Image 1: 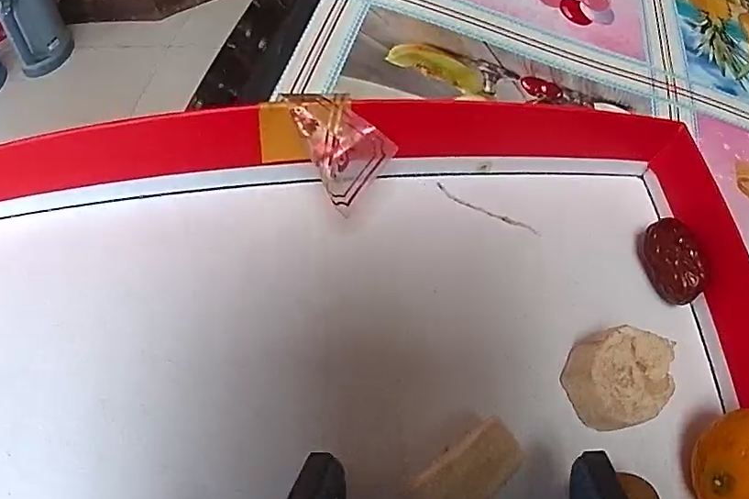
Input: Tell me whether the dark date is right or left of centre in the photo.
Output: right
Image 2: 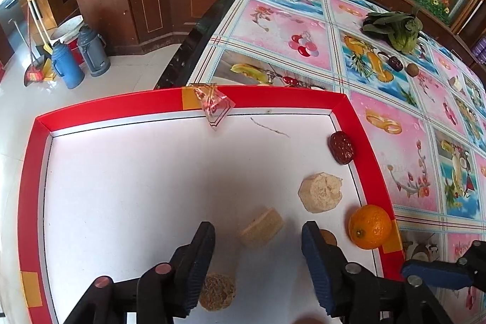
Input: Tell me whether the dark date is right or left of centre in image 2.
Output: right
